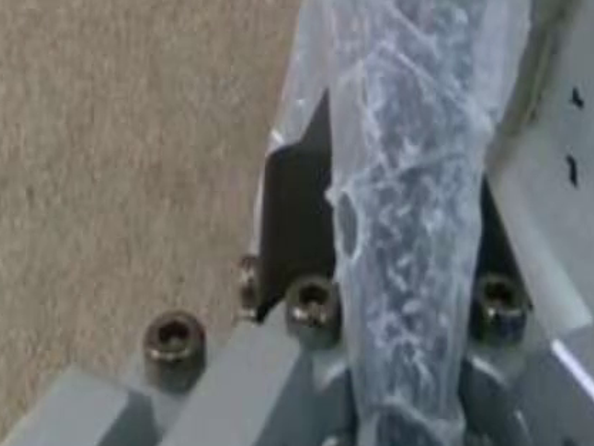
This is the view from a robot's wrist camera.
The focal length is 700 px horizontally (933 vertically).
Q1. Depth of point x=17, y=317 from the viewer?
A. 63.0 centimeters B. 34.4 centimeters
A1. B. 34.4 centimeters

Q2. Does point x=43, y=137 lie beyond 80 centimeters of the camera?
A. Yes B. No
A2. B. No

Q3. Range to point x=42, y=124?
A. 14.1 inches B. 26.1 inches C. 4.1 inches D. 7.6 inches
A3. A. 14.1 inches

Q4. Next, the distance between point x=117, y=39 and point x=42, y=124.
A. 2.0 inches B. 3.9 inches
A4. A. 2.0 inches

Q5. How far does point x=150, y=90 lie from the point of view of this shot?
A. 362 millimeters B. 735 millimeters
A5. A. 362 millimeters

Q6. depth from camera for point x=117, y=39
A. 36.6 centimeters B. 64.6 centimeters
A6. A. 36.6 centimeters

